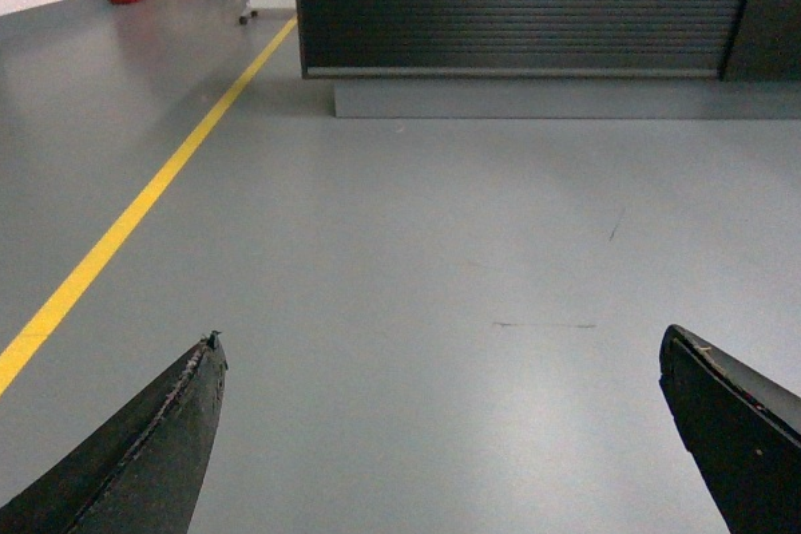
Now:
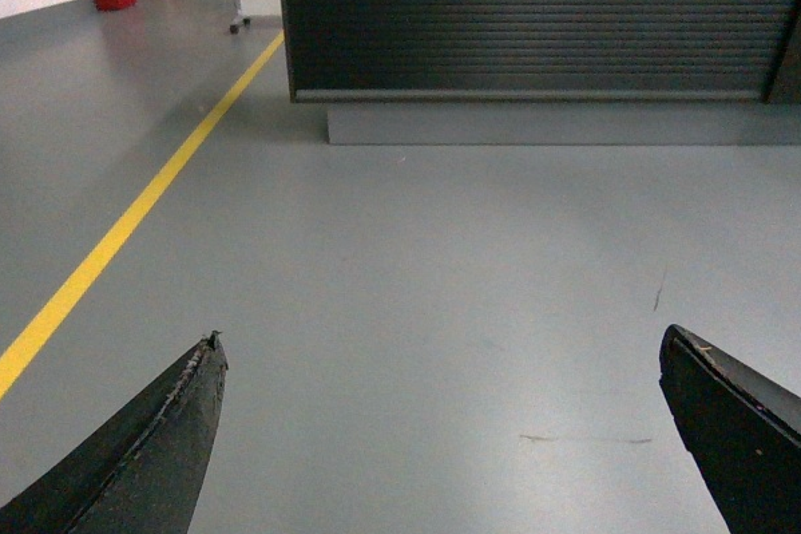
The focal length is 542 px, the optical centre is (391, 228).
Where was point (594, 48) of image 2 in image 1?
[573, 31]
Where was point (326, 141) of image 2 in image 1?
[333, 115]
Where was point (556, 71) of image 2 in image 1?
[540, 51]
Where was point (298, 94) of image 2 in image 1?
[309, 71]
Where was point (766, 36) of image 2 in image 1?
[723, 21]
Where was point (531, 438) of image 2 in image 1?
[507, 331]
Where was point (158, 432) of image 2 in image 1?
on the gripper
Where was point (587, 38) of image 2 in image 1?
[566, 21]
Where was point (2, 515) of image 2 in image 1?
on the gripper
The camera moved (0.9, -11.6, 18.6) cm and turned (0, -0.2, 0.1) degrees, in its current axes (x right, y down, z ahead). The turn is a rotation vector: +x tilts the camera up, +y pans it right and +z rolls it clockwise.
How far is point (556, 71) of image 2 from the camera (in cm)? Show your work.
Same point in image 1: (540, 51)
Lens distortion: small
Without the rotation = (540, 51) rotated by (0, 0.2, -0.1) degrees = (542, 51)
Shift in y = 51 − 71 = -20 px
Pixels from centre = 51 − 228 = -177 px
Depth = (focal length × move down − pixels from centre × move ahead) / shift = (542 × (-11.6) − (-177) × 18.6) / (-20) = (-6287.2 − (-3292.2)) / (-20) = -2995 / (-20) = 149.8 cm
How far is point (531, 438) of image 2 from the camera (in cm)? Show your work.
Same point in image 1: (507, 331)
Lens distortion: small
Without the rotation = (507, 331) rotated by (0, 0.2, -0.1) degrees = (509, 331)
Shift in y = 331 − 438 = -107 px
Pixels from centre = 331 − 228 = 103 px
Depth = (focal length × move down − pixels from centre × move ahead) / shift = (542 × (-11.6) − 103 × 18.6) / (-107) = (-6287.2 − 1915.8) / (-107) = -8203 / (-107) = 76.7 cm
